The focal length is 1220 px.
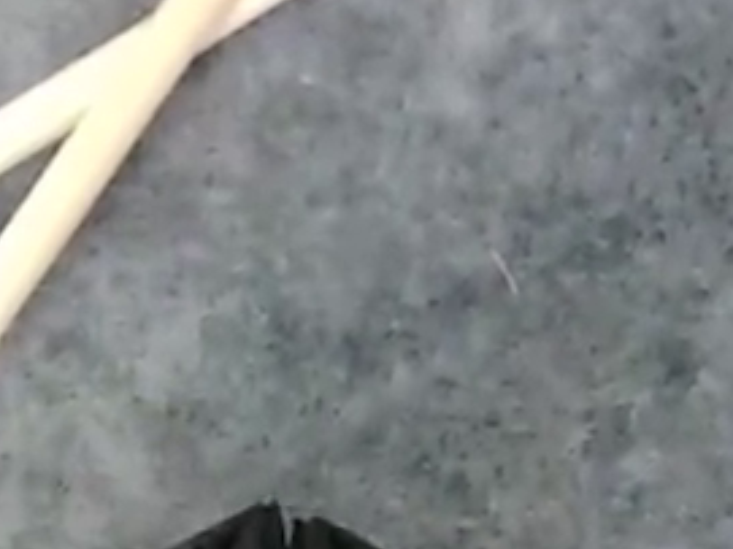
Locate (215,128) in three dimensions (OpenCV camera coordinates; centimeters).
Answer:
(-1.8, -1.7, 14.3)

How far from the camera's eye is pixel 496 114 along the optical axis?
14.8cm

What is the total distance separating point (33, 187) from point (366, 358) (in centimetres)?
4.3

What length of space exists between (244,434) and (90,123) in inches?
1.59

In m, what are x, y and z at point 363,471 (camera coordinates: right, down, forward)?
(0.000, 0.024, 0.148)

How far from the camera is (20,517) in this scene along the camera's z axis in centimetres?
14.2

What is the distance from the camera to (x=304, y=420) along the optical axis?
0.147 metres

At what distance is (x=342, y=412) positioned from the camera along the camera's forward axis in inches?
5.81

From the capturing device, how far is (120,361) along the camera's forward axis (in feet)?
0.470

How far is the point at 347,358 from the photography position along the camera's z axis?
0.147 m

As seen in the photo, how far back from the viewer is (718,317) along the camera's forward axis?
0.153 meters

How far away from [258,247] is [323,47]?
0.080 feet

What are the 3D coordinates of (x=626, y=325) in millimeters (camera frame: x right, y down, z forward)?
(32, 6, 152)

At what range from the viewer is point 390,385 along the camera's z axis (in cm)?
14.8

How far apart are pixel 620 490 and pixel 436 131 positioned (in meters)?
0.050

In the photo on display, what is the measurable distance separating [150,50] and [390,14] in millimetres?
28

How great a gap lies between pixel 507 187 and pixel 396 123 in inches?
0.61

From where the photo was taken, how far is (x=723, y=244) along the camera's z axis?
15.3cm
